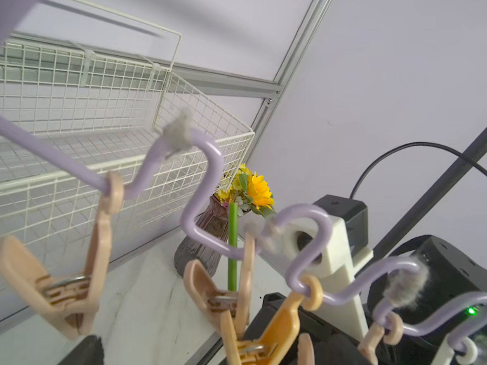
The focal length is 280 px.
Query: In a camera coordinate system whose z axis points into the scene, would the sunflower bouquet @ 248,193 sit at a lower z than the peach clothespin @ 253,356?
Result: no
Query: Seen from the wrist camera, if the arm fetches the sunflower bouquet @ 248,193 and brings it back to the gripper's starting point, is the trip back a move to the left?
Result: yes
